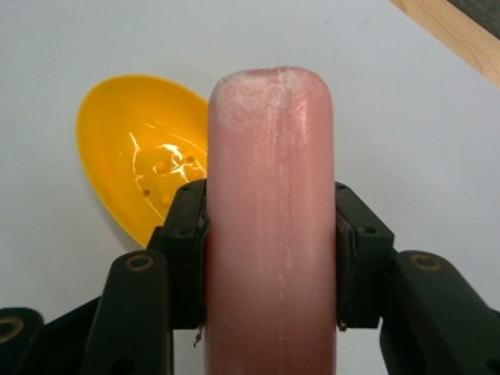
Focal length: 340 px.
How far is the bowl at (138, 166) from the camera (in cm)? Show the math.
Actual span ≈ 7.2 cm
Edges: (95, 193), (187, 89)
Apparent span = sqrt((187 - 95)^2 + (193 - 89)^2) = 139 px
Depth = focal length * actual span / apparent span = 340 * 7.2 / 139 = 17.6 cm
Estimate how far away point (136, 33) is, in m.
0.261
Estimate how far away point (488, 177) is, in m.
0.222
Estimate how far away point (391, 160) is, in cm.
22.6
